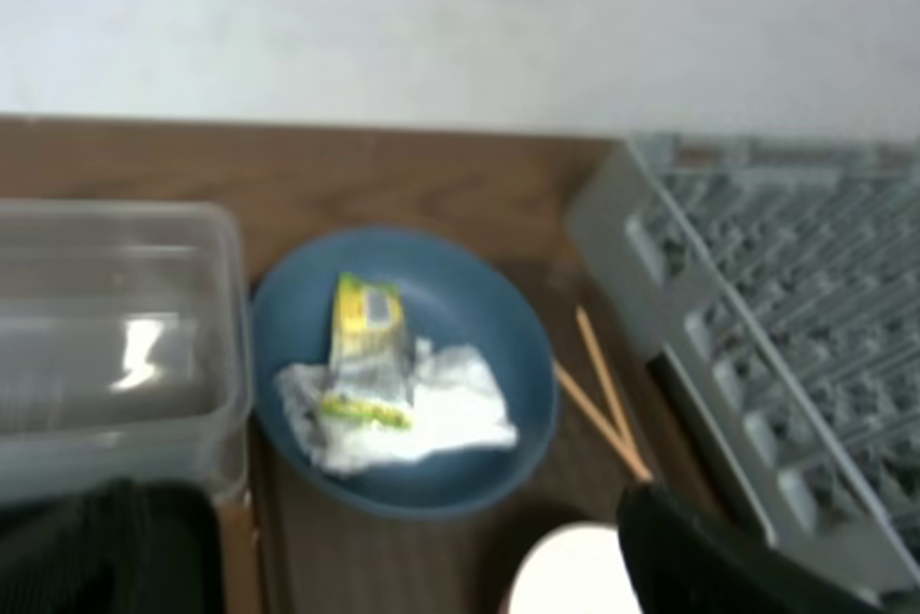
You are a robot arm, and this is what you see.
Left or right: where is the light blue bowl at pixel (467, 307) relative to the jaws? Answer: right
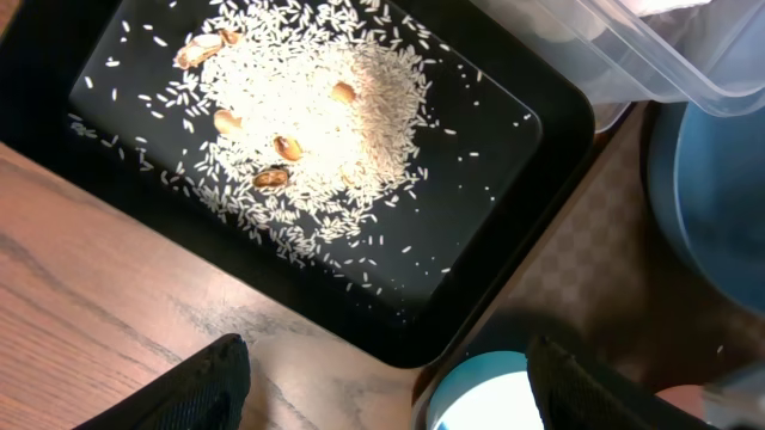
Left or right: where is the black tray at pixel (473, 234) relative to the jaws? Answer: right
